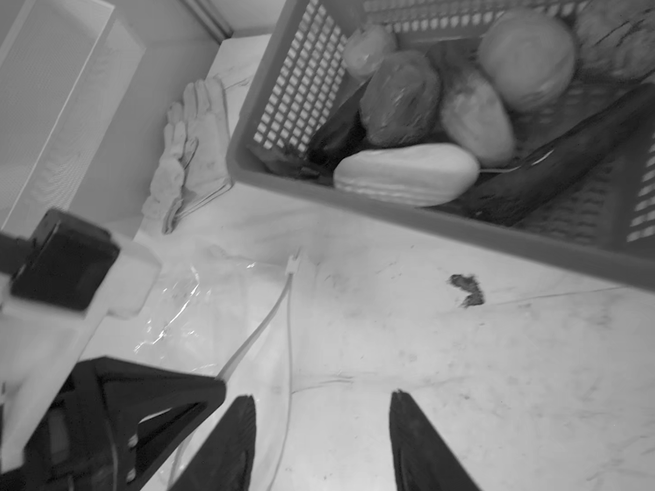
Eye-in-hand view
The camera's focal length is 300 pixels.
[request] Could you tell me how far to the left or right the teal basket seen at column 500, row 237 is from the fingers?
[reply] right by 10.2 cm
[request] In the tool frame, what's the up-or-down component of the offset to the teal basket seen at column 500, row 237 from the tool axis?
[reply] up by 1.2 cm
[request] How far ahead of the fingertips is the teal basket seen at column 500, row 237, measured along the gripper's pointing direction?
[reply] 8.6 cm
